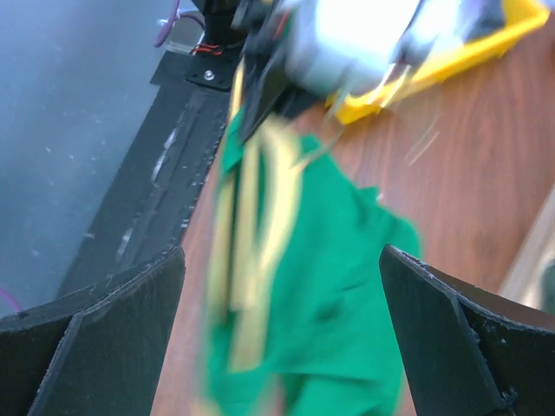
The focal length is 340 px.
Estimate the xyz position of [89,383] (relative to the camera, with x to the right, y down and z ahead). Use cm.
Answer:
(-4.5, 3.9, 7.8)

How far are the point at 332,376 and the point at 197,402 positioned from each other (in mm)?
144

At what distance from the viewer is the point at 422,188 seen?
461 mm

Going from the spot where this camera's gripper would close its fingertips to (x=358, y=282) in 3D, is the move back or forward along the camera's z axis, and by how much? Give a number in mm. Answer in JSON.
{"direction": "forward", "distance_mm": 234}

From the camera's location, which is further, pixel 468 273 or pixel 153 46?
pixel 153 46

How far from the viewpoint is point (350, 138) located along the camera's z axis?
1.590ft

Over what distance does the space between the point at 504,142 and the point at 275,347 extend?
43.5 centimetres

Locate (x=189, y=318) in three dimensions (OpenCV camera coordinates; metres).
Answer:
(-0.108, 0.119, 0.386)

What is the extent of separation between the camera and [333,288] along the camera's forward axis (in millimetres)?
371

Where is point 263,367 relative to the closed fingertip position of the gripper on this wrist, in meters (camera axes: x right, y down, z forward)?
(-0.021, 0.145, 0.210)

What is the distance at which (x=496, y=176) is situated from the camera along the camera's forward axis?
1.553 ft

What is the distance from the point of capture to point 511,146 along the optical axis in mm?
494

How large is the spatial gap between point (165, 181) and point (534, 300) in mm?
450

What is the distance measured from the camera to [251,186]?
27.3cm

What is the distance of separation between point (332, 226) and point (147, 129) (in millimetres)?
286

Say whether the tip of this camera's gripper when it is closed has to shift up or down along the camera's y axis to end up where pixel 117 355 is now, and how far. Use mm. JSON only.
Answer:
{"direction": "down", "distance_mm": 20}

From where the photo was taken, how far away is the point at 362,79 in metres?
0.149

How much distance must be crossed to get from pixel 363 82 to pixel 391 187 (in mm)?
328

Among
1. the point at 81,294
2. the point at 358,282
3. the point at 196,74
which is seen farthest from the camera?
the point at 196,74

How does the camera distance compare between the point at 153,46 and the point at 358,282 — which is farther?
the point at 153,46

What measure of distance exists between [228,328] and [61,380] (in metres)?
0.329

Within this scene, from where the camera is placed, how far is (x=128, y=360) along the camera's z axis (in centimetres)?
9.7

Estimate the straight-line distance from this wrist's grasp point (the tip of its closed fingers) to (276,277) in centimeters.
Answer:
24.6

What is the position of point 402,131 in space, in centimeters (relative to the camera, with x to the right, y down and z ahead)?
(17.2, -11.9, 49.4)

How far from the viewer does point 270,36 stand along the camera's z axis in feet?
0.645

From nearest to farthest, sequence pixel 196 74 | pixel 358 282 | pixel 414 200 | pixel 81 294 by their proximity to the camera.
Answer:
pixel 81 294, pixel 358 282, pixel 414 200, pixel 196 74
